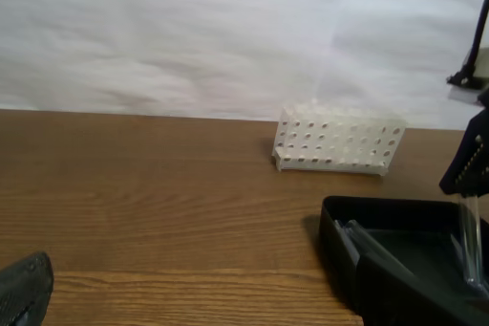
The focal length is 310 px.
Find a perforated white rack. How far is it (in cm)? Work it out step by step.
Position in the image: (331, 139)
Edges: (276, 136), (399, 142)
Size in pixels = √((399 - 276)² + (142 - 136)²) = 123 px
Actual size ≈ 18.9 cm
Distance = focal length × actual size / size in pixels = 310 × 18.9 / 123 = 47.6 cm
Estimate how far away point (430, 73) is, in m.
0.618
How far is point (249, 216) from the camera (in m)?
0.386
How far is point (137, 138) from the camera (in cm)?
54.4
